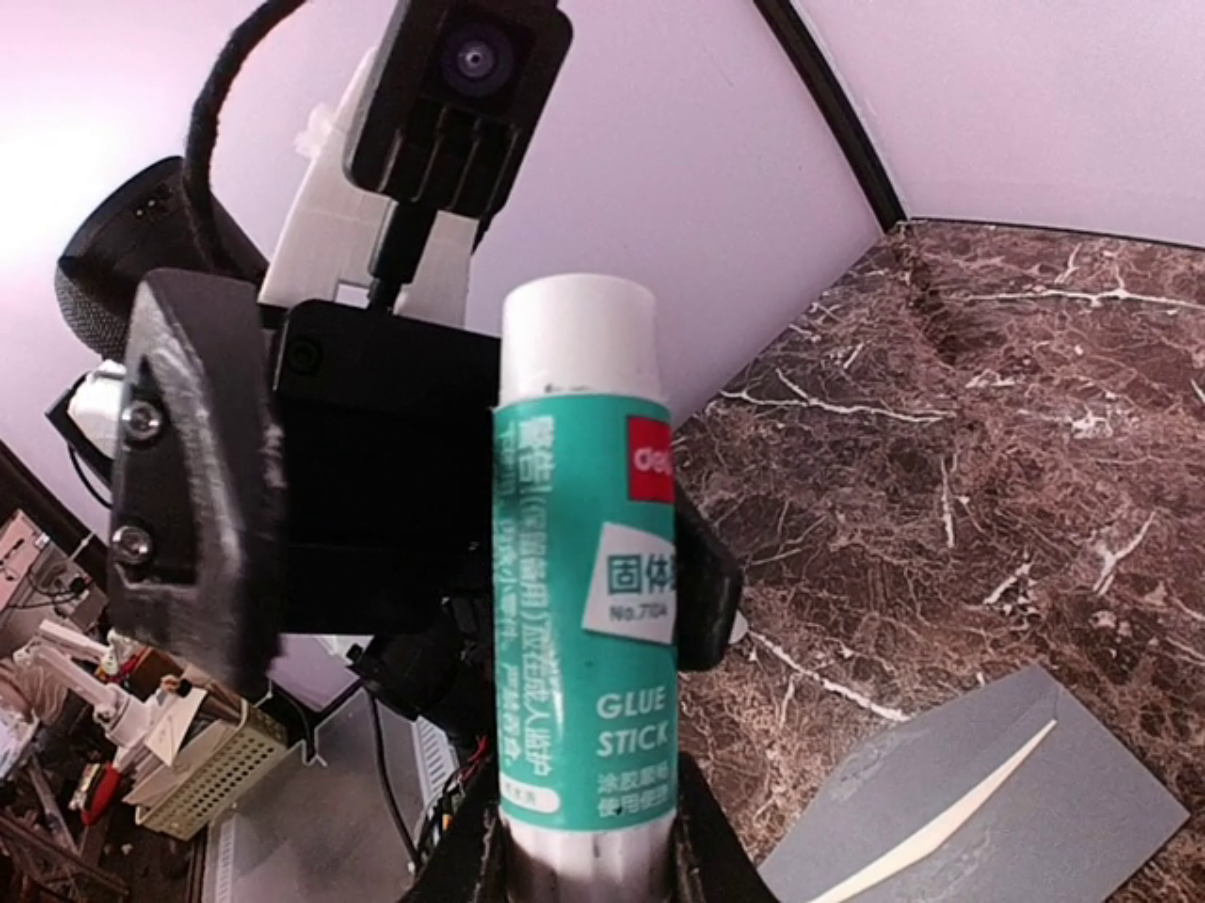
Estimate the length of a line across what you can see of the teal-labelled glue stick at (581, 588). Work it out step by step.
Actual size: about 2.2 cm
Opposite edges: (496, 590), (675, 587)
Apparent size = sqrt((675 - 496)^2 + (590 - 587)^2) = 179 px
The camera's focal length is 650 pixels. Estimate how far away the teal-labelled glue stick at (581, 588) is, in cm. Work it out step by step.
Distance = focal length * actual size / apparent size = 650 * 2.2 / 179 = 8.0 cm
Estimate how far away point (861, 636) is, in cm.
38.6
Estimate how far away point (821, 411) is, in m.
0.576
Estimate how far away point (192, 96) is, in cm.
48.4
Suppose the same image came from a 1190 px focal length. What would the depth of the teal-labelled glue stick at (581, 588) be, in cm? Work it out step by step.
Distance = focal length * actual size / apparent size = 1190 * 2.2 / 179 = 14.6 cm
